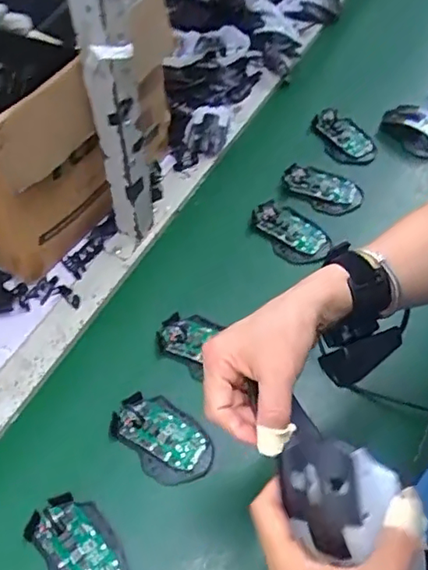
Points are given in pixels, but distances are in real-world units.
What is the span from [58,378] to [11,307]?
0.382ft

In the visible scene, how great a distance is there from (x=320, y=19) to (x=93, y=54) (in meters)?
0.675

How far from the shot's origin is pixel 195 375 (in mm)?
651

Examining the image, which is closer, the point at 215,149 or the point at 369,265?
the point at 369,265

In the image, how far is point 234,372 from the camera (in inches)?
15.21

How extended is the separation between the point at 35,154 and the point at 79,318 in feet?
0.695

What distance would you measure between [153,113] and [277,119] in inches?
9.79

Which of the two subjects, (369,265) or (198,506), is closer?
(369,265)

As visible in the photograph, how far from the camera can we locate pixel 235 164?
2.820 ft

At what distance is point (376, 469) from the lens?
0.316m

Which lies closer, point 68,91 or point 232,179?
point 68,91

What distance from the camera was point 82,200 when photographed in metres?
0.705

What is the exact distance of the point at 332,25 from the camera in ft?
3.471

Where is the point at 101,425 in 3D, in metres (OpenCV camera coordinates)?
(-0.123, 0.154, 0.619)

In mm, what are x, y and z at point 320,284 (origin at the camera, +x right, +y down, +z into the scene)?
(78, 0, 420)

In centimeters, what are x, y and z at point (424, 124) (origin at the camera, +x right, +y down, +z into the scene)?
(31.8, -24.4, 86.4)

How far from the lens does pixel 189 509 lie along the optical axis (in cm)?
57.2

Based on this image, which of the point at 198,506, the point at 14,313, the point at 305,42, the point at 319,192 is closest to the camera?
the point at 198,506

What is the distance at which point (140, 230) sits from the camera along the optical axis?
2.464ft

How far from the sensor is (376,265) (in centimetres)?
43.4

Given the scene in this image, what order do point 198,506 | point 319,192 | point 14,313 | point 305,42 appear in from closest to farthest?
1. point 198,506
2. point 14,313
3. point 319,192
4. point 305,42

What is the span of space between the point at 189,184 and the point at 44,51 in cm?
30.8

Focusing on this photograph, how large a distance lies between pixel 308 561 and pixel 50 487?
1.136ft
